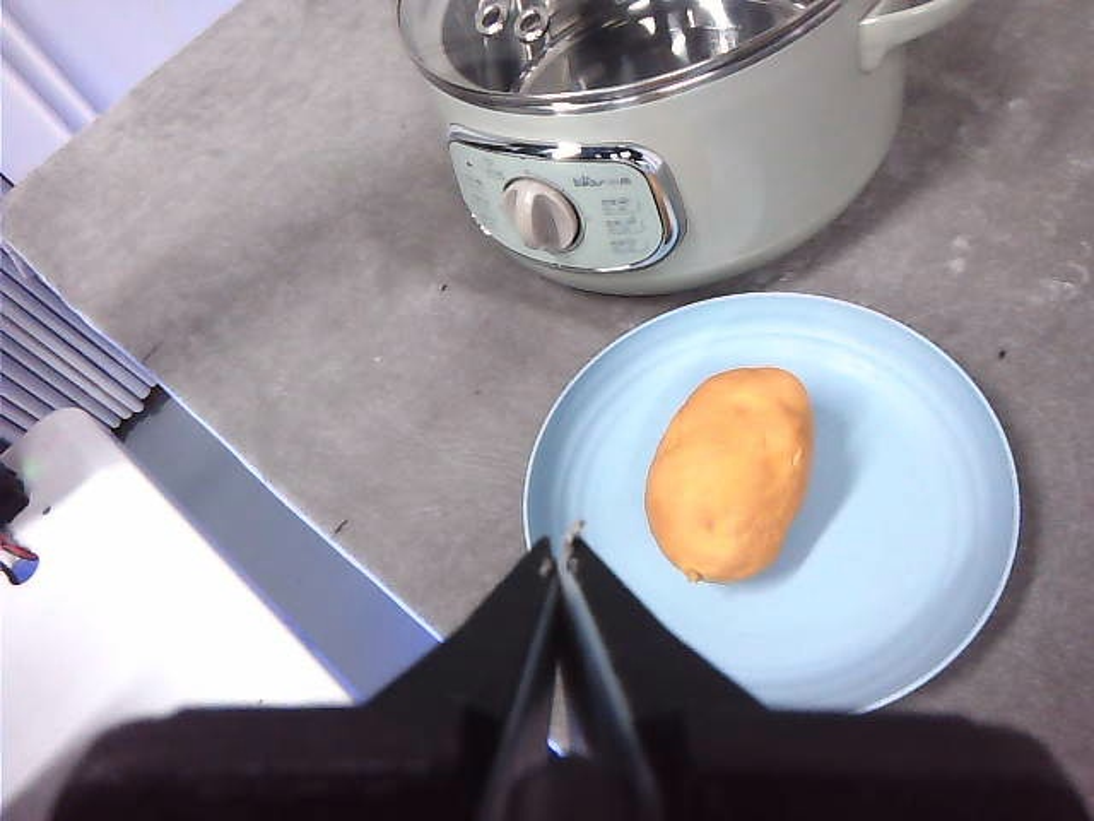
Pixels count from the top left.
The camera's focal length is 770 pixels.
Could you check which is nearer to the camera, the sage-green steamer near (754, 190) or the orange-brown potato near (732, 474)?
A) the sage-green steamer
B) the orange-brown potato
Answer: B)
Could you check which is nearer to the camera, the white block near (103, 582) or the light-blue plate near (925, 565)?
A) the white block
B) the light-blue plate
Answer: B)
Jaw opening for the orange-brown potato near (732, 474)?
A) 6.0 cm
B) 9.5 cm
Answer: A)
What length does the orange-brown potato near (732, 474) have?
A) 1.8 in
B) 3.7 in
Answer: B)
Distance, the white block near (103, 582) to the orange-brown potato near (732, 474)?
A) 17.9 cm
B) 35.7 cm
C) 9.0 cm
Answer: B)
